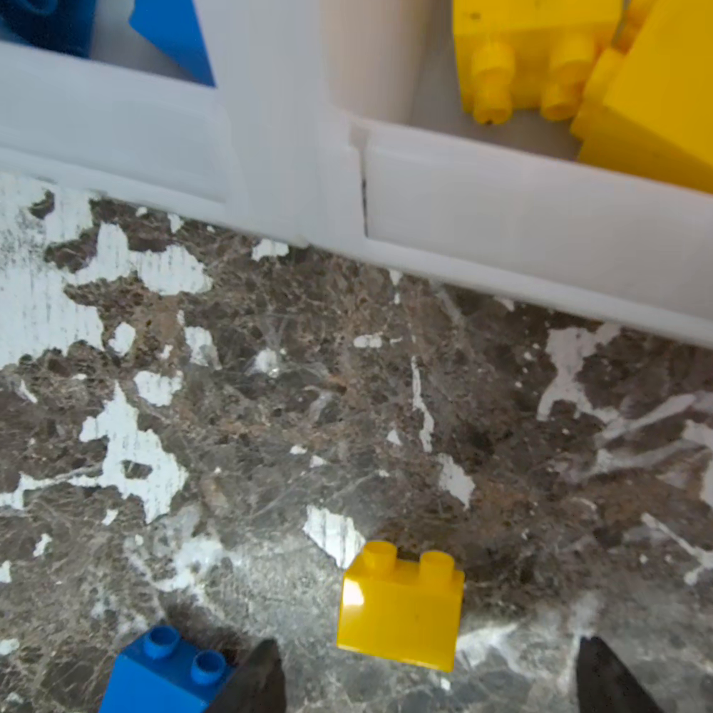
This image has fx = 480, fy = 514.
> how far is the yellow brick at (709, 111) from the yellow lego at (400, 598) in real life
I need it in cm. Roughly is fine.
12
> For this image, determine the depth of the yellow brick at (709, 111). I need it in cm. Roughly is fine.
9
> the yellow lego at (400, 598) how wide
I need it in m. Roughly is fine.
0.03
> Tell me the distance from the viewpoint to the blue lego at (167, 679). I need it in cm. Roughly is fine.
14
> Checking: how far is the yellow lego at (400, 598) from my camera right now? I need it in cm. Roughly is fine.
12
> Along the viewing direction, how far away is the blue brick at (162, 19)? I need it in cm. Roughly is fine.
12
